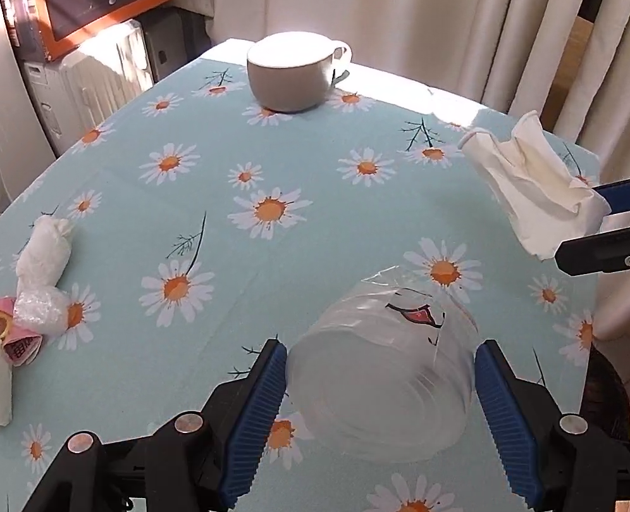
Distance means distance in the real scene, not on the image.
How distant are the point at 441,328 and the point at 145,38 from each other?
4.010 ft

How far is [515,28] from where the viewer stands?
1.850ft

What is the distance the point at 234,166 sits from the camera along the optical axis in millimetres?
374

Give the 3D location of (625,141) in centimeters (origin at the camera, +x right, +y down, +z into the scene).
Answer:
(65.6, -25.1, 61.3)

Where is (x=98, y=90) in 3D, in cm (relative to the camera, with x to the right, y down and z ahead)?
(-57.5, -41.1, 82.8)

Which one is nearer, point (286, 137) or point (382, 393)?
point (382, 393)

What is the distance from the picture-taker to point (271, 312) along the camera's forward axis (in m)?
0.277

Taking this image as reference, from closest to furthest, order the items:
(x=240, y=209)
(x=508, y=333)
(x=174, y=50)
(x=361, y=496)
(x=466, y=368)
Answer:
(x=466, y=368)
(x=361, y=496)
(x=508, y=333)
(x=240, y=209)
(x=174, y=50)

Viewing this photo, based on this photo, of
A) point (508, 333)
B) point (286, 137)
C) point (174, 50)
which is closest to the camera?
point (508, 333)

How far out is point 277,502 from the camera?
19.8 cm

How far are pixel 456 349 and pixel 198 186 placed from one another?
310mm

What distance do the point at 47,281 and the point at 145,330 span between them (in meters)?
0.106

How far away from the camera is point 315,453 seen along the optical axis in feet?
0.710

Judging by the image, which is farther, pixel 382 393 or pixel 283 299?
pixel 283 299

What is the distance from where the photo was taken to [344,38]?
2.679 feet

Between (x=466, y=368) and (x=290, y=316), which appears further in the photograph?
(x=290, y=316)

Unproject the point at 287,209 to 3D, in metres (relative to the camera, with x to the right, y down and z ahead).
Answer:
(-0.024, -0.040, 0.336)

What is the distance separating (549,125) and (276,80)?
671 mm

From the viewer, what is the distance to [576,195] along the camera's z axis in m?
0.159

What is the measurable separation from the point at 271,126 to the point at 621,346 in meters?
1.227

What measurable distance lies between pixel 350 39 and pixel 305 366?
0.882m

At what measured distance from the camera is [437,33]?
696 mm

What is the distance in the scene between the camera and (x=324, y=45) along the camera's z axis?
396 millimetres
